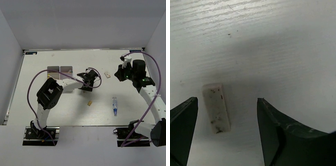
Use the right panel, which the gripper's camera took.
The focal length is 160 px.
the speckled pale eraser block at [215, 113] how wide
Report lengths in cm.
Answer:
2.1
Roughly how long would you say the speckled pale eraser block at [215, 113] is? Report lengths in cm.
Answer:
5.4
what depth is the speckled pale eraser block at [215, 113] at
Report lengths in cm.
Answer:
17.0
